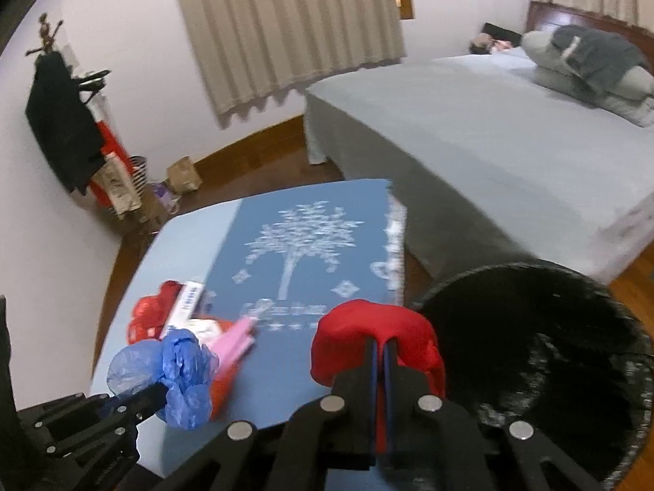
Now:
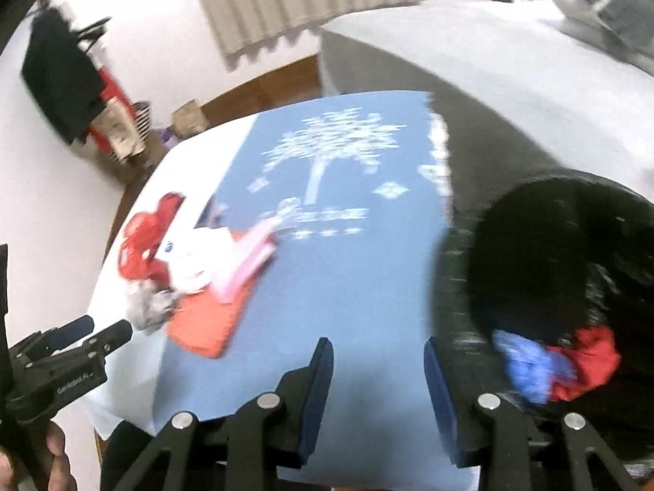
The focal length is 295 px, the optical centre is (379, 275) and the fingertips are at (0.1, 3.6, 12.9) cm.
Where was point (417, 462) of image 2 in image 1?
out of view
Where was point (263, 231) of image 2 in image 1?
[245, 324]
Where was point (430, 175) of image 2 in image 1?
[381, 272]
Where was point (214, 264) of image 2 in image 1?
[207, 352]
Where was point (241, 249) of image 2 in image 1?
[228, 338]
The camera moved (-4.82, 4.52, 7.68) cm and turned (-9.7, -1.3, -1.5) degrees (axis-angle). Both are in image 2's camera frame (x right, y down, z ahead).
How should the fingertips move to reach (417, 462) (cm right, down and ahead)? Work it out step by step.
Same point in image 1: out of view, so can't triangulate
Estimated depth ≈ 19.0 cm
Right of the camera ≈ 2.9 cm
Down from the camera ≈ 14.3 cm
From the fingertips = (right, down, depth) − fingertips = (2.9, 14.3, 19.0) − (0.1, 3.6, 12.9) = (2.8, 10.7, 6.1) cm
Between the fingers? no
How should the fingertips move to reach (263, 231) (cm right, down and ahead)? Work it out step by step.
Same point in image 1: (245, 324)
Lens distortion: too large to triangulate
Estimated depth ≈ 27.2 cm
Right of the camera ≈ -11.4 cm
Down from the camera ≈ -4.4 cm
From the fingertips = (right, down, depth) − fingertips = (-11.4, -4.4, 27.2) − (0.1, 3.6, 12.9) = (-11.5, -8.0, 14.3) cm
Between the fingers? no
